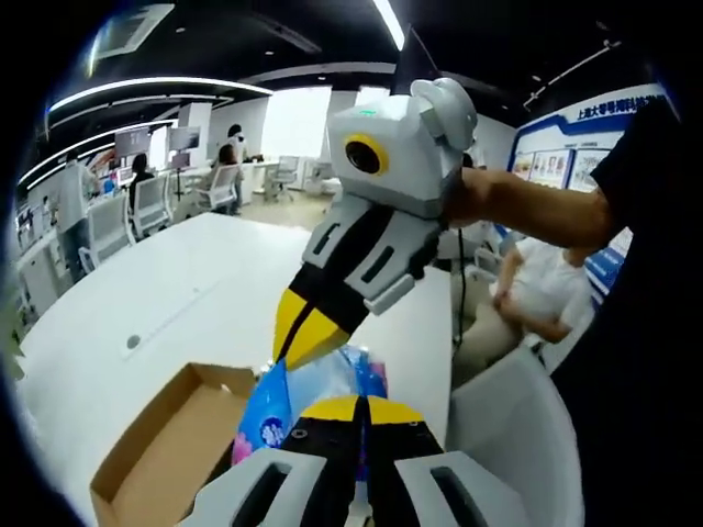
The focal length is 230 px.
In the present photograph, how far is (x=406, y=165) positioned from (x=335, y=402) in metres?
0.119

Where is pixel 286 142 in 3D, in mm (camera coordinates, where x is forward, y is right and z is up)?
(3928, -1604, 3026)

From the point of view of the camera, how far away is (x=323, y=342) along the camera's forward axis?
0.423 feet

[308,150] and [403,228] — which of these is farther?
[308,150]

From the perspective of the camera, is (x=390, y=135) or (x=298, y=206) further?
(x=298, y=206)

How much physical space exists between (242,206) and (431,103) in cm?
409.9

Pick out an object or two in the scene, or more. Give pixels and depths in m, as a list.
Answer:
- pack (319, 384): 0.124 m
- person (533, 298): 0.863 m

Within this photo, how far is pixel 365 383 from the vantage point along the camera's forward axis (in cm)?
12.7

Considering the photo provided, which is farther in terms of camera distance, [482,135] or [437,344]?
[482,135]

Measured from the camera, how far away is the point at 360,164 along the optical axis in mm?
116

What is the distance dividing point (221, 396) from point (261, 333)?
185 millimetres

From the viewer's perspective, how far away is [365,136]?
98 millimetres

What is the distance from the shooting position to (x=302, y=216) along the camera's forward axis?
10.759ft

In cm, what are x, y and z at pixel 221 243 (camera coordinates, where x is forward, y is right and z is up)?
(68.9, -49.5, 15.7)

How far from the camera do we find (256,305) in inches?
18.52

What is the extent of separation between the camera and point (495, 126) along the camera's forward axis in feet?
9.570

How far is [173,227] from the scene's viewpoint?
757mm

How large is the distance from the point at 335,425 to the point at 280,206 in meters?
4.057
